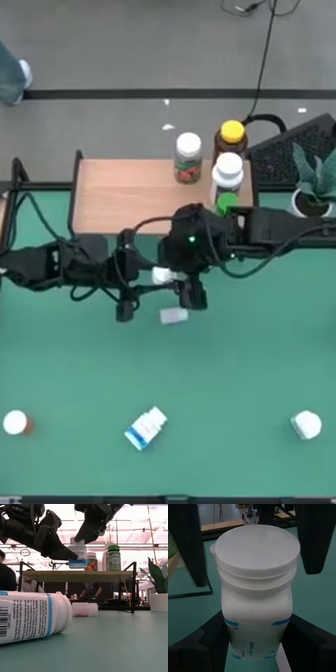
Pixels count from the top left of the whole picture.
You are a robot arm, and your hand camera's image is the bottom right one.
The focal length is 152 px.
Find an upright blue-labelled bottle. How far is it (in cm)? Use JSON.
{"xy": [256, 592], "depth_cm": 6.5}
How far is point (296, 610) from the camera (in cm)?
28.2
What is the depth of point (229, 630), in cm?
8.5
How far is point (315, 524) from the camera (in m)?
0.069
